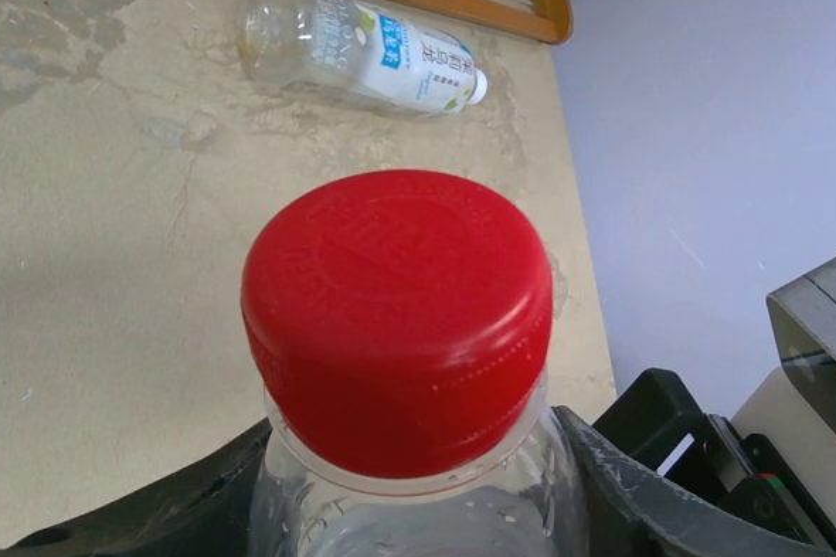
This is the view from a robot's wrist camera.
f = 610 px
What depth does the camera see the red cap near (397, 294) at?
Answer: 7.8 cm
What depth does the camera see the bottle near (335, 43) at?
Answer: 35.8 cm
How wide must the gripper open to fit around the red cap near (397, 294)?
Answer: 4.0 cm
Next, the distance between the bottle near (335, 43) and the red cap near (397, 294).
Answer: 32.8 cm
